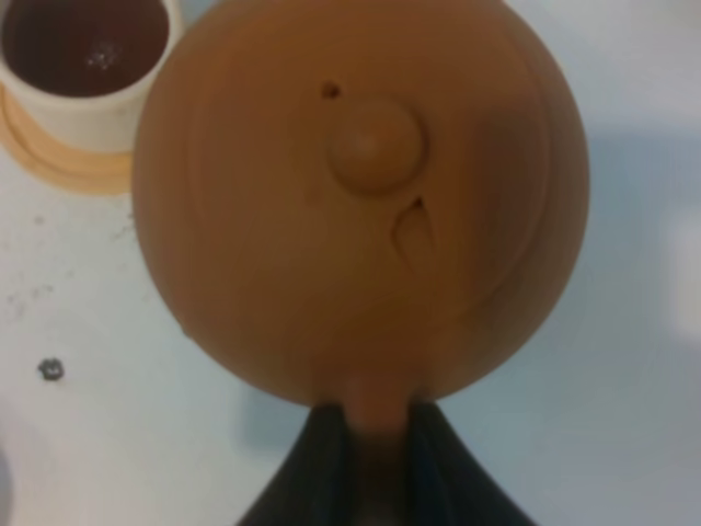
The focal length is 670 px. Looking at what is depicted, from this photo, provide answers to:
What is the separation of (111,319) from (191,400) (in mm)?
37

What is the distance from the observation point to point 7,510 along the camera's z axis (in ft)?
0.660

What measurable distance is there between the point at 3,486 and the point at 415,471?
158 mm

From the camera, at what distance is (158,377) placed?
214mm

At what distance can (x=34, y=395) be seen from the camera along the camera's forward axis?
20.9cm

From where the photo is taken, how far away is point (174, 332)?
218 mm

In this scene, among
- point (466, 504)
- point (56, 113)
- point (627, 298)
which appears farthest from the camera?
point (627, 298)

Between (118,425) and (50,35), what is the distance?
0.397 feet

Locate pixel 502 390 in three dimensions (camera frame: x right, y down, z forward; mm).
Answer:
(50, 43, 225)

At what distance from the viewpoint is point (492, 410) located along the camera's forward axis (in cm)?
22.4

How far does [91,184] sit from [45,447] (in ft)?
0.275

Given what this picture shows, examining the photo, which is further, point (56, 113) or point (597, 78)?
point (597, 78)

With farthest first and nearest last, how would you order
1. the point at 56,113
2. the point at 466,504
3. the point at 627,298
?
the point at 627,298, the point at 56,113, the point at 466,504

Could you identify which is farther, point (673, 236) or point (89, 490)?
point (673, 236)

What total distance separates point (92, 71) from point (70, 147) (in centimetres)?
2.6

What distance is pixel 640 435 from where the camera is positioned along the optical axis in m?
0.228

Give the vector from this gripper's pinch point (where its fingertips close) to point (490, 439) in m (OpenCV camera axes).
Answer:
(0.043, 0.028, 0.102)

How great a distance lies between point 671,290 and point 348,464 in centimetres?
17.7

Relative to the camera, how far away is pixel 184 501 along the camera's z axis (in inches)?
8.18

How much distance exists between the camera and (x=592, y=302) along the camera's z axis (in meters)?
0.235

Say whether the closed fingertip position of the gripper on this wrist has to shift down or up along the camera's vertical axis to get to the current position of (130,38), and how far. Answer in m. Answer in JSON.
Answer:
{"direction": "up", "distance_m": 0.099}

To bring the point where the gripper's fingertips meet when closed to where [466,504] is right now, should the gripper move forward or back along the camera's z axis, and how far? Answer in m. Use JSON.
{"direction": "back", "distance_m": 0.036}

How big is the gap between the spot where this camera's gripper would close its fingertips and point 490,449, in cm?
11.4

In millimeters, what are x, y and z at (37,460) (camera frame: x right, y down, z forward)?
(-96, 60, 205)

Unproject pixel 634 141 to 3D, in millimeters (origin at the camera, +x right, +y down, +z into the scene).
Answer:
(104, -45, 248)

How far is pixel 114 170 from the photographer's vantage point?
221mm

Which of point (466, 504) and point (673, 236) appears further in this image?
point (673, 236)
